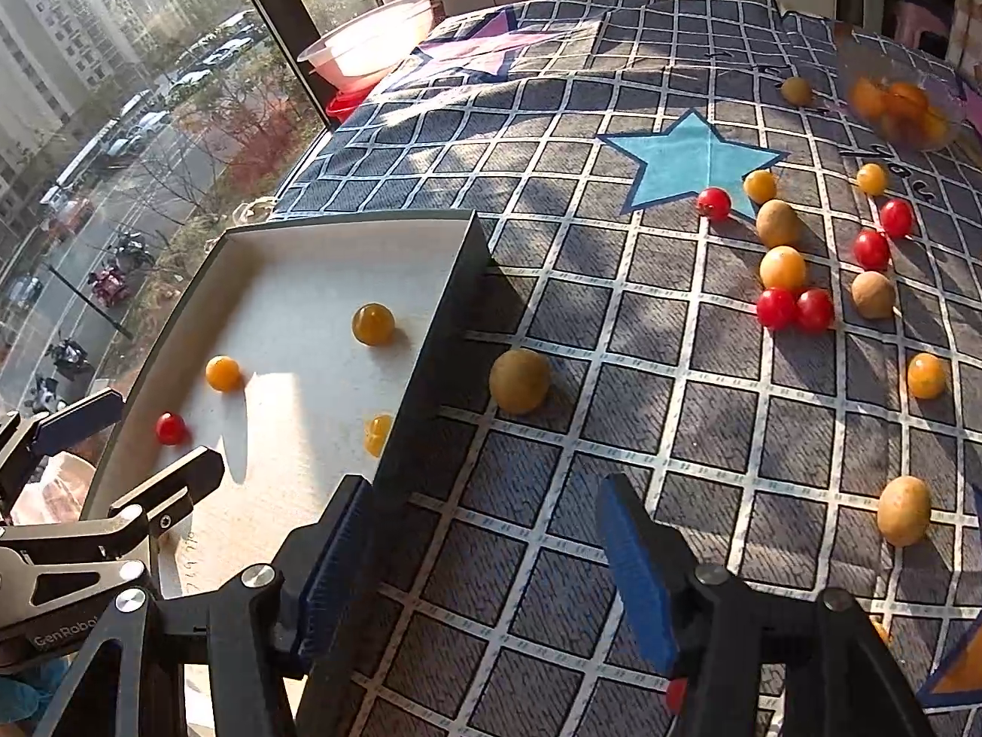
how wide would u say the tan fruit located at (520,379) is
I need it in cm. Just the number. 2.6
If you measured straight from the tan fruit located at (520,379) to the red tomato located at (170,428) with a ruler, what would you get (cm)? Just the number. 21.7
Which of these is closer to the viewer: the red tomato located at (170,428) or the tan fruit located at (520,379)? tan fruit
